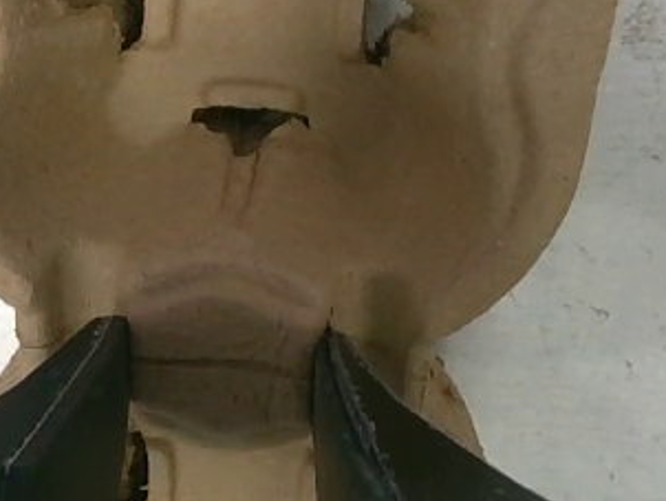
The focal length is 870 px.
Compute the norm of the vector from point <80, 248> to point <446, 299>.
A. 1.5 centimeters B. 6.2 centimeters C. 12.8 centimeters D. 3.0 centimeters
B.

what depth is point <453, 316> at
A. 13.7 centimeters B. 6.5 centimeters
A.

Point <80, 248> — depth?
A. 14.6 centimeters B. 30.3 centimeters
A.

